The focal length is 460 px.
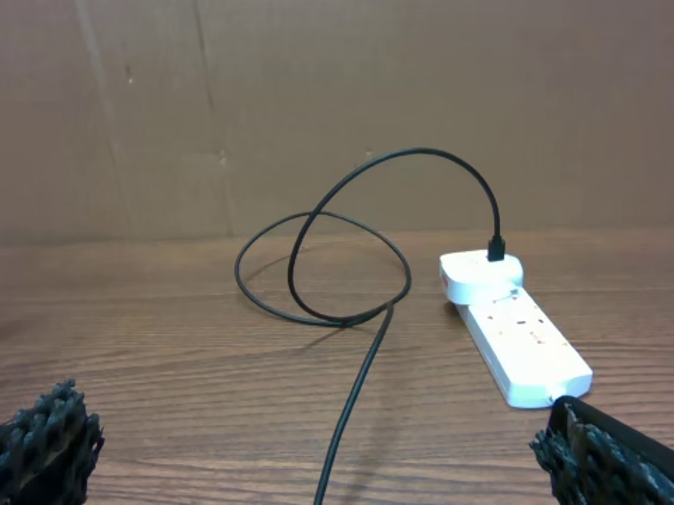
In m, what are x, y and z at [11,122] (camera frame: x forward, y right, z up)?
(0.586, -0.428, 0.171)

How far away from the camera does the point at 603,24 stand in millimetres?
504

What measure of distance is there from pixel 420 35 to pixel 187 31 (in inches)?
10.65

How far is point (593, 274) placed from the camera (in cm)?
48.7

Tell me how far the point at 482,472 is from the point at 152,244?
1.684 ft

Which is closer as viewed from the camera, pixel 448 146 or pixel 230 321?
pixel 230 321

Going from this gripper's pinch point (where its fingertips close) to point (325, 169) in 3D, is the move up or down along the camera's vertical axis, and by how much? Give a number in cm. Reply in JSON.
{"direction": "up", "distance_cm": 14.3}

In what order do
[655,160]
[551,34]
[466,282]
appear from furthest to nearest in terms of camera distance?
1. [655,160]
2. [551,34]
3. [466,282]

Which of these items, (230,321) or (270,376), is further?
(230,321)

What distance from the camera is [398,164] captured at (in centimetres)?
58.7

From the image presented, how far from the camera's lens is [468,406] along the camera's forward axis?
33.1 cm

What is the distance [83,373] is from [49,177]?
0.36 meters

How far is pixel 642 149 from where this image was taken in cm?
56.1

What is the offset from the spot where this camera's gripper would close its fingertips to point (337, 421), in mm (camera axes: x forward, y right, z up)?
(208, 3, -78)

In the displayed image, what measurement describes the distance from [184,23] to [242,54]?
7.3 cm

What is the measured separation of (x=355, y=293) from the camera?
18.93 inches

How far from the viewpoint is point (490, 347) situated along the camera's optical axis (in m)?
0.35

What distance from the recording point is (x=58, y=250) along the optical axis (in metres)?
0.64

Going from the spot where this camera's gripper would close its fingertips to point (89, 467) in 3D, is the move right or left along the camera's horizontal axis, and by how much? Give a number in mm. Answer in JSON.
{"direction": "left", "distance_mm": 49}

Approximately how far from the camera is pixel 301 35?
523 mm

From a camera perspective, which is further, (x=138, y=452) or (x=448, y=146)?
(x=448, y=146)

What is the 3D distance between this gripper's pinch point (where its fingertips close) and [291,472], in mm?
223

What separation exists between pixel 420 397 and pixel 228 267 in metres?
0.30

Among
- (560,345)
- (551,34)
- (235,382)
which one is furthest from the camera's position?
(551,34)

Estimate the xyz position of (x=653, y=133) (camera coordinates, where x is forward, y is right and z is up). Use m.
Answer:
(0.552, 0.382, 0.143)

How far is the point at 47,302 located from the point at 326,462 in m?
0.40

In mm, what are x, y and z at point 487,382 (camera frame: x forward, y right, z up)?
(350, 115, -99)
